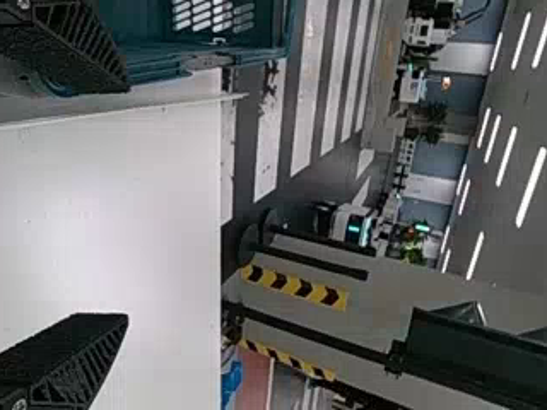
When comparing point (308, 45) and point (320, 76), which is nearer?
point (308, 45)

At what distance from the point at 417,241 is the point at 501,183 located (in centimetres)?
302.7

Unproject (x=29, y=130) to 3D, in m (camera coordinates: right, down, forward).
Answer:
(-0.210, -0.064, 0.315)

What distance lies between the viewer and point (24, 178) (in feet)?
1.05

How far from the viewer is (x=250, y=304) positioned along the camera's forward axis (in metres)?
2.81

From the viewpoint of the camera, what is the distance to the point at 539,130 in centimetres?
582.6

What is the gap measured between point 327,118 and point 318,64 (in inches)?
30.23

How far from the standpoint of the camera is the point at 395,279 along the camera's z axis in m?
2.80

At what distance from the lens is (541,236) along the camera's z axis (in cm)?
477.0

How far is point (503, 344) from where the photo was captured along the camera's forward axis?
153.2cm

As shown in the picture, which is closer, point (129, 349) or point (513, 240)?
point (129, 349)

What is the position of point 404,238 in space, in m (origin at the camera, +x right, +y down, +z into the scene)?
(3.534, 0.903, 10.059)

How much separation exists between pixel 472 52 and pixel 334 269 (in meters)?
13.11

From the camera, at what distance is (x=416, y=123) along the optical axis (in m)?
13.46

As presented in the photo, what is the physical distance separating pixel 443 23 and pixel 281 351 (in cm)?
845.4

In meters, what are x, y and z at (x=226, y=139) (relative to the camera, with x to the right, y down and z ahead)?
(-0.273, -0.381, 2.144)

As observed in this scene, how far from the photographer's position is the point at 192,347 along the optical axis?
0.68m

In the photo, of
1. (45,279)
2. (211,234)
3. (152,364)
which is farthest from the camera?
(211,234)

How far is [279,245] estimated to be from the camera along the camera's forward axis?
3292 mm

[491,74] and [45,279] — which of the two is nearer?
[45,279]

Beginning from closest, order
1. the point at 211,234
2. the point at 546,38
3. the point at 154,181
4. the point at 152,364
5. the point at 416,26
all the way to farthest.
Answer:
the point at 154,181 → the point at 152,364 → the point at 211,234 → the point at 546,38 → the point at 416,26

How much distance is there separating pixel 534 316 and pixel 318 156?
242.4 centimetres

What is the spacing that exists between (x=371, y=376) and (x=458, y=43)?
13310mm
